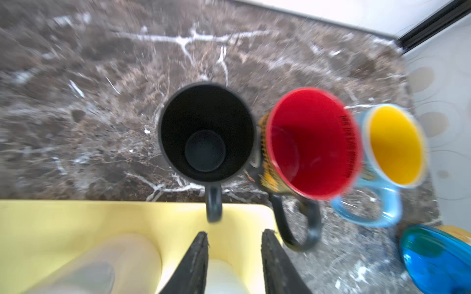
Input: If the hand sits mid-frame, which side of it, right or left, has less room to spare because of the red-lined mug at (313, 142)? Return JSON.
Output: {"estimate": "right"}
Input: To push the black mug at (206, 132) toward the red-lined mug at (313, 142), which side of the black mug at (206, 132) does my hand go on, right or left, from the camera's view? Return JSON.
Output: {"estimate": "left"}
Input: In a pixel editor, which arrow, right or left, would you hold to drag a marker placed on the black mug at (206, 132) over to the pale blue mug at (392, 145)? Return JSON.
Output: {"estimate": "right"}
